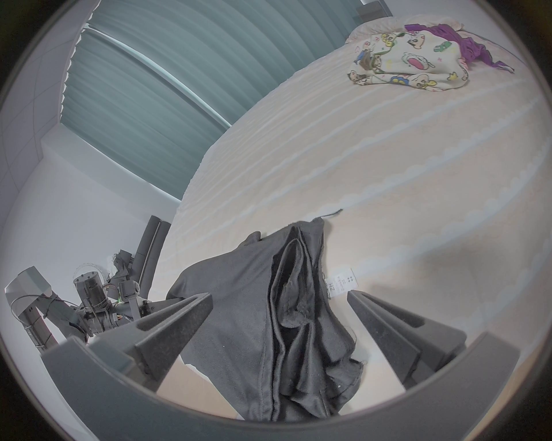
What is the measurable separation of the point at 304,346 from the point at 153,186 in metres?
2.71

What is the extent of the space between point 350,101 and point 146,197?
2.59 meters

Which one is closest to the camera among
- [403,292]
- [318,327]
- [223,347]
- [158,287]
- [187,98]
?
[403,292]

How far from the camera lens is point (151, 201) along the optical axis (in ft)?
6.00

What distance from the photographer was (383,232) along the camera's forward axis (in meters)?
0.13

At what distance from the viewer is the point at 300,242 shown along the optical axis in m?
0.17

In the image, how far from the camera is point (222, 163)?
0.62 m

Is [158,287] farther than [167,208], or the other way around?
[167,208]

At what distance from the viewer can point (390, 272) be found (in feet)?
0.35

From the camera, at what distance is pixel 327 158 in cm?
22.0

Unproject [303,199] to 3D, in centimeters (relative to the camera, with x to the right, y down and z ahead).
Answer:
(4.1, -3.2, 21.5)

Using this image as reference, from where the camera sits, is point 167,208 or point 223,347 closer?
point 223,347

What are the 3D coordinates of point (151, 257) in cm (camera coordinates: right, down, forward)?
(-164.4, 47.9, 158.3)

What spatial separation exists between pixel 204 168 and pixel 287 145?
2.575ft

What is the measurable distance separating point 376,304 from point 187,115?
1901mm

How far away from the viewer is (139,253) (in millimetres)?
1492

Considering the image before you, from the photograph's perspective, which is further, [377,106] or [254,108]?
[254,108]

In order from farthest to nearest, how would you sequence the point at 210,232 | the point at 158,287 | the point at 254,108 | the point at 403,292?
the point at 254,108
the point at 158,287
the point at 210,232
the point at 403,292

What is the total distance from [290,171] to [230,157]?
428mm

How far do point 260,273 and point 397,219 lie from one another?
0.569ft

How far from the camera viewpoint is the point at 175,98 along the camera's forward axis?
1.04m

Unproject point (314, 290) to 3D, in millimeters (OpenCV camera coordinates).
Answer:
(38, 70, 138)

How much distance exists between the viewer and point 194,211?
57.0cm
